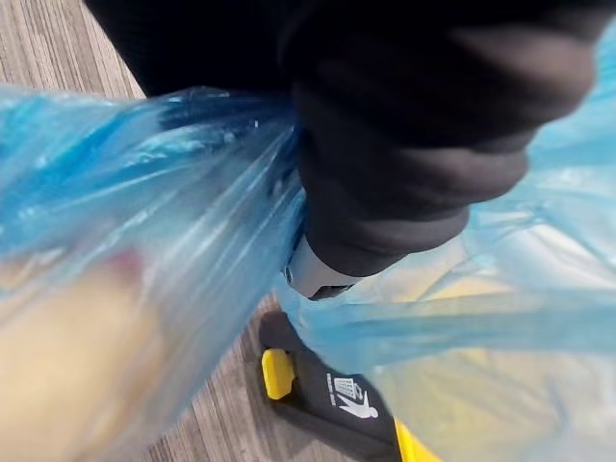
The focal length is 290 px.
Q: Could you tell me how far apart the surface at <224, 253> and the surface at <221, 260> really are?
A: 0.7 cm
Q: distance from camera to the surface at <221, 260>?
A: 12.5 cm
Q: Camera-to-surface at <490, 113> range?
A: 4.5 cm
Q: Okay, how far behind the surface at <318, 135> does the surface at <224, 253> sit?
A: 5.0 cm
